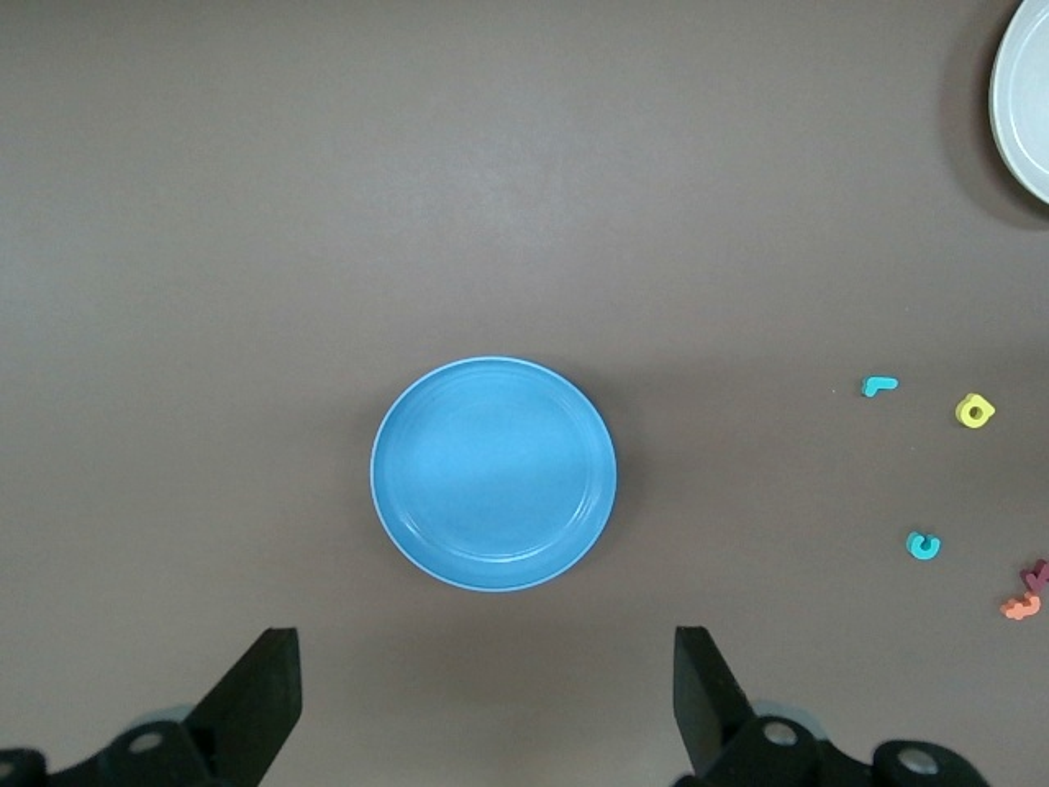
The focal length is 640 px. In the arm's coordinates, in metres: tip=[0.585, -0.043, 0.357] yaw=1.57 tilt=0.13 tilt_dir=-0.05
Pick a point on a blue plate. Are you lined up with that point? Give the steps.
Blue plate: at (494, 458)
Spot straight below the gripper: (519, 380)
Gap right in the image ≈ -0.022 m
Gap up in the image ≈ -0.065 m
Image right, in the arm's axes = (cos(yaw), sin(yaw)) = (cos(1.57), sin(1.57)) = (0.001, 1.000)
Image up, in the arm's axes = (-sin(yaw), cos(yaw)) = (-1.000, 0.001)
Move = gap right × image right + gap up × image up = -0.022 × (0.001, 1.000) + (-0.065) × (-1.000, 0.001) = (0.065, -0.022) m
Target = tip + move = (0.585, -0.043) + (0.065, -0.022) = (0.650, -0.065) m
Distance to move = √(0.065² + (-0.022)²) = 0.069 m
Lined up (within 0.02 m)? 0.069 ≥ 0.02, so no
